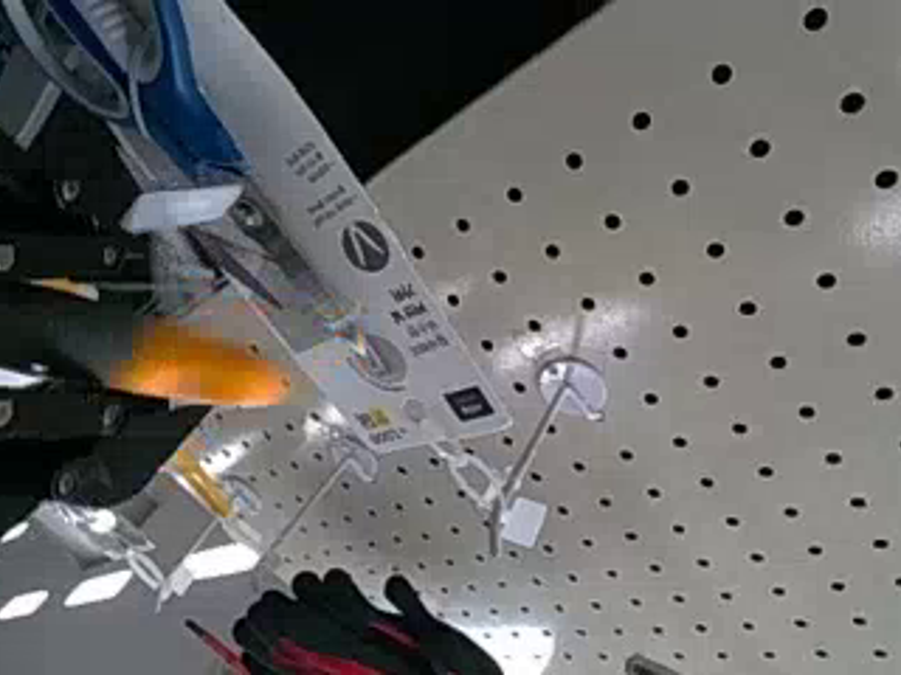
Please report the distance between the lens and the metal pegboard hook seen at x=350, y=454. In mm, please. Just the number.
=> 397
